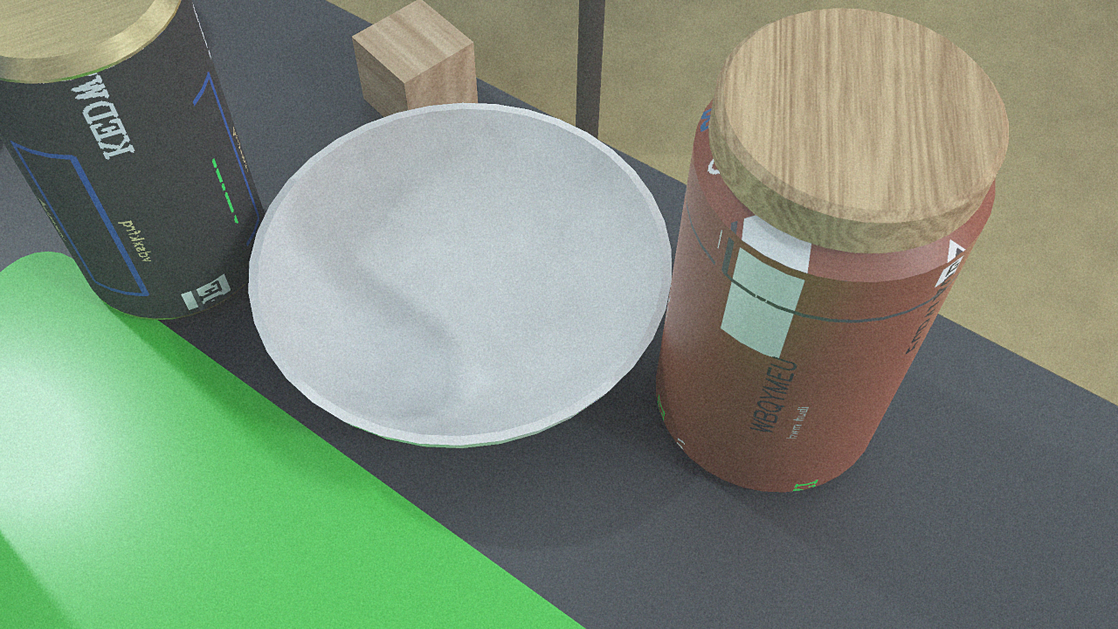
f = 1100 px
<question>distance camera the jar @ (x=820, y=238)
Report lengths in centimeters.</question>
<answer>around 24.7 cm</answer>
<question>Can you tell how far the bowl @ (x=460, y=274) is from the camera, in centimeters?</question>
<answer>around 39.6 cm</answer>
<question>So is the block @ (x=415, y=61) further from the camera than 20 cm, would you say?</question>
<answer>yep</answer>
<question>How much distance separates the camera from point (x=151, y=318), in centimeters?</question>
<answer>around 38.3 cm</answer>
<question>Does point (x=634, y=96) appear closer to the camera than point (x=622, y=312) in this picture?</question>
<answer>nope</answer>
